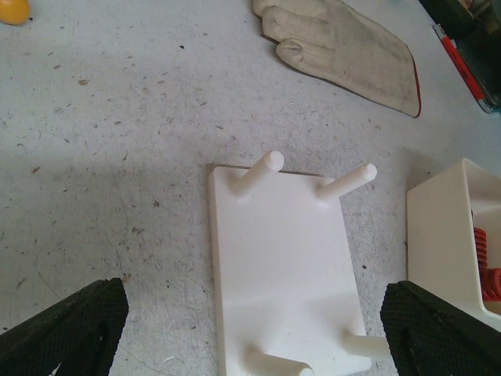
How much space is there between your fingertips and the large red spring at (489,276)? (Unit: millimeters)
293 mm
